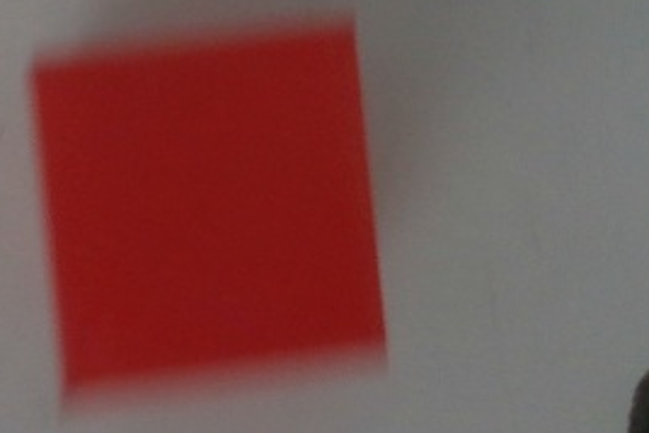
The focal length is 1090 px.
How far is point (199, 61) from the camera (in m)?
0.161
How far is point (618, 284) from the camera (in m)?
0.216
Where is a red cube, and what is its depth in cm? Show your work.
Position in the image: (204, 206)
Endpoints: (46, 227), (371, 193)
Span in pixels = sqrt((371 - 46)^2 + (227 - 193)^2) = 327 px
Actual span ≈ 4.8 cm
Depth = focal length * actual span / span in pixels = 1090 * 4.8 / 327 = 16.0 cm
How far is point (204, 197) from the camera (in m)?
0.161
